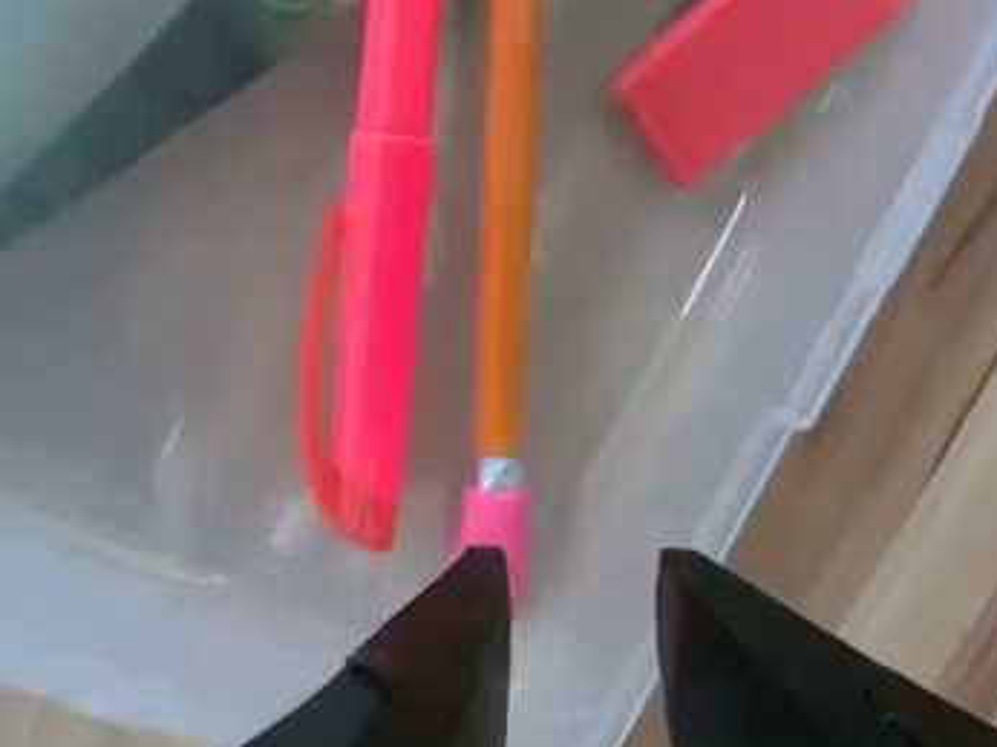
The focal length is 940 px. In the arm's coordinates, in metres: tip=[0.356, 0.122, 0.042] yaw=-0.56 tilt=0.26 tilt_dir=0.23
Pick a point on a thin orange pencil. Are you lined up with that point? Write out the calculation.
Thin orange pencil: pixel (497, 511)
Spot straight below the gripper: (530, 509)
Offset right in the picture ≈ -0.005 m
Offset up in the picture ≈ 0.000 m
Picture right, in the arm's axes = (cos(yaw), sin(yaw)) = (cos(-0.56), sin(-0.56)) = (0.847, -0.531)
Picture up, in the arm's axes = (-sin(yaw), cos(yaw)) = (0.531, 0.847)
Move = offset right × picture right + offset up × picture up = -0.005 × (0.847, -0.531) + 0.000 × (0.531, 0.847) = (-0.004, 0.003) m
Goal = tip + move = (0.356, 0.122) + (-0.004, 0.003) = (0.352, 0.125) m
Distance to move = √((-0.004)² + 0.003²) = 0.005 m
Lined up (within 0.02 m)? 0.005 < 0.02, so yes
